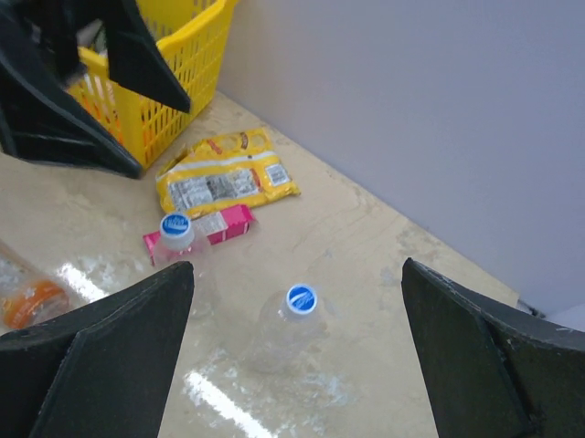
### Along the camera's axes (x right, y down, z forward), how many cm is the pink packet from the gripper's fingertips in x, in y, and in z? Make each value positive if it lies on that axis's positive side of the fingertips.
[-10.7, -2.0, 41.6]

